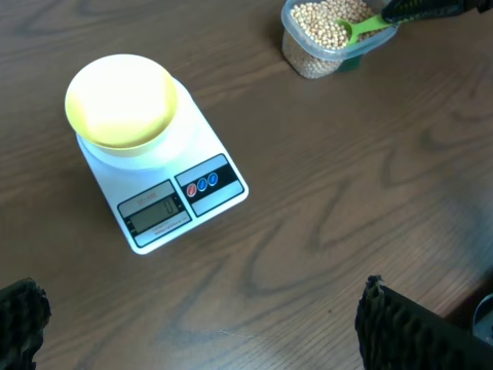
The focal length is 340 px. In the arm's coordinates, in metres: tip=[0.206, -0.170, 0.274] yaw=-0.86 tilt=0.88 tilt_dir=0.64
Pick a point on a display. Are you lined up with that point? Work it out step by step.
Display: at (160, 211)
Where the gripper would land if lowered straight down: (181, 324)
Error right in the picture ≈ -0.027 m
Error up in the picture ≈ 0.117 m
Picture right, in the arm's axes = (cos(yaw), sin(yaw)) = (cos(-0.86), sin(-0.86)) = (0.652, -0.758)
Picture up, in the arm's axes = (-sin(yaw), cos(yaw)) = (0.758, 0.652)
Move = error right * picture right + error up * picture up = -0.027 * (0.652, -0.758) + 0.117 * (0.758, 0.652) = (0.071, 0.097) m
Goal = tip + move = (0.206, -0.170) + (0.071, 0.097) = (0.277, -0.073) m
Distance to move = sqrt(0.071^2 + 0.097^2) = 0.120 m
Lined up (within 0.02 m)? 0.120 >= 0.02, so no
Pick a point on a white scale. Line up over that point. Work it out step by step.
White scale: at (169, 186)
Where the gripper would land if lowered straight down: (181, 324)
Error right in the picture ≈ -0.019 m
Error up in the picture ≈ 0.146 m
Picture right, in the arm's axes = (cos(yaw), sin(yaw)) = (cos(-0.86), sin(-0.86)) = (0.652, -0.758)
Picture up, in the arm's axes = (-sin(yaw), cos(yaw)) = (0.758, 0.652)
Move = error right * picture right + error up * picture up = -0.019 * (0.652, -0.758) + 0.146 * (0.758, 0.652) = (0.098, 0.110) m
Goal = tip + move = (0.206, -0.170) + (0.098, 0.110) = (0.304, -0.060) m
Distance to move = sqrt(0.098^2 + 0.110^2) = 0.147 m
Lined up before the move (within 0.02 m)? 0.147 >= 0.02, so no
